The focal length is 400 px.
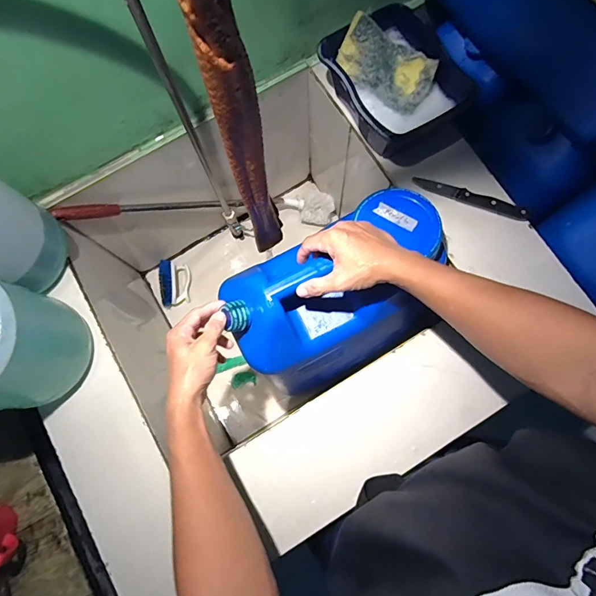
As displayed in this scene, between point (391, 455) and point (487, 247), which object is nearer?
point (391, 455)

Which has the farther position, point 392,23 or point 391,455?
point 392,23

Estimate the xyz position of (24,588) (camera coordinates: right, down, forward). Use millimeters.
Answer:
(-387, 412, 568)

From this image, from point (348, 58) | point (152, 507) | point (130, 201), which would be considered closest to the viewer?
point (152, 507)

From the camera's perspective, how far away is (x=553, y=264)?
58.0 cm

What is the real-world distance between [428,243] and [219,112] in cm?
31.2

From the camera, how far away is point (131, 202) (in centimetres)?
76.0

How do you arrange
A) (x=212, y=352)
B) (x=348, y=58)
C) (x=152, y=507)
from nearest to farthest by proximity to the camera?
1. (x=212, y=352)
2. (x=152, y=507)
3. (x=348, y=58)

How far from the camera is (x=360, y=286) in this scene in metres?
0.485

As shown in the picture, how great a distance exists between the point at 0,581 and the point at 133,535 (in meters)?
0.222

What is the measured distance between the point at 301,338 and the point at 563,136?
461 millimetres

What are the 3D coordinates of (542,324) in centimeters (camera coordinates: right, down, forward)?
(21.8, 2.3, 35.5)

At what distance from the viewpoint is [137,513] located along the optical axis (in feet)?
1.721

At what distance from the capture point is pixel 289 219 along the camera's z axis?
1.002m

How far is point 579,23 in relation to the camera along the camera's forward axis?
16.75 inches

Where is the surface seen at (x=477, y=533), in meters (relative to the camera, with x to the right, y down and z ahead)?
(0.118, 0.155, 0.261)

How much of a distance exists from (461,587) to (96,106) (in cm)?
66.2

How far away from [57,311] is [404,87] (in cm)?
58.7

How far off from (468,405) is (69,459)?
1.786ft

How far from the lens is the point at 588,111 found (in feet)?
1.644

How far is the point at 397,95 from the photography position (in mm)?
608

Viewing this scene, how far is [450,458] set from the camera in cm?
42.5
